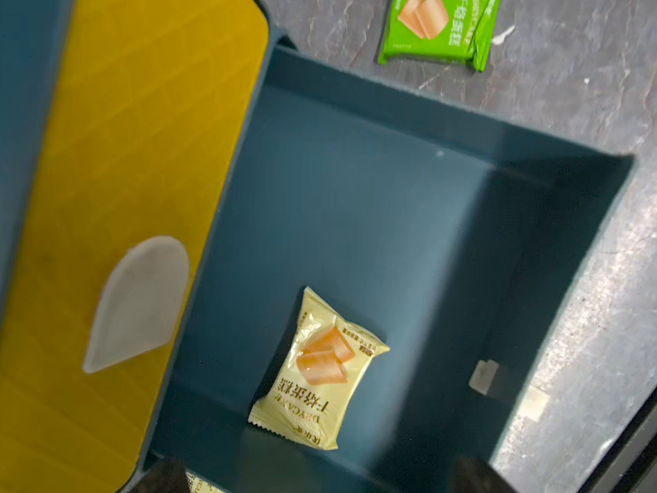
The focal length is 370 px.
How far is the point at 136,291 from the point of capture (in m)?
0.109

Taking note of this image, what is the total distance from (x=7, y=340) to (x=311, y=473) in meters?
0.177

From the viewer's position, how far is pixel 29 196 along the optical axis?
7.7 centimetres

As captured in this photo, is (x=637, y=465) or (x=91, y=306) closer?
(x=91, y=306)

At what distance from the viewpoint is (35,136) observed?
0.074 metres

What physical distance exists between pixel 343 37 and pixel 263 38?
6.97 inches

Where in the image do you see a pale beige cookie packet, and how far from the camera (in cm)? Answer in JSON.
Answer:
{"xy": [317, 371], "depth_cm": 19.8}

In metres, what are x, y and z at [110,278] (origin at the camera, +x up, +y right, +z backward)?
(-0.008, -0.061, -0.102)

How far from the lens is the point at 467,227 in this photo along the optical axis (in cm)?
20.3

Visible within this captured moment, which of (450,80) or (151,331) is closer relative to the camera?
(151,331)

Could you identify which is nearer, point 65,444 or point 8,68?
point 8,68

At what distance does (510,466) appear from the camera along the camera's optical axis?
0.261 m

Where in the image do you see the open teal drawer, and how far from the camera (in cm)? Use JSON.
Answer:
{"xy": [423, 213], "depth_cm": 20.8}

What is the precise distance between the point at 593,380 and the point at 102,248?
291mm

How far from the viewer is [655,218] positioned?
237mm

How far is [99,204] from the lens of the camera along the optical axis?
9.3 cm

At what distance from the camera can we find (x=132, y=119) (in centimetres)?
9.2

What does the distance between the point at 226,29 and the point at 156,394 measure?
0.428 ft

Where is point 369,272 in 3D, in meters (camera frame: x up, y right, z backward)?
(-0.015, 0.024, -0.218)
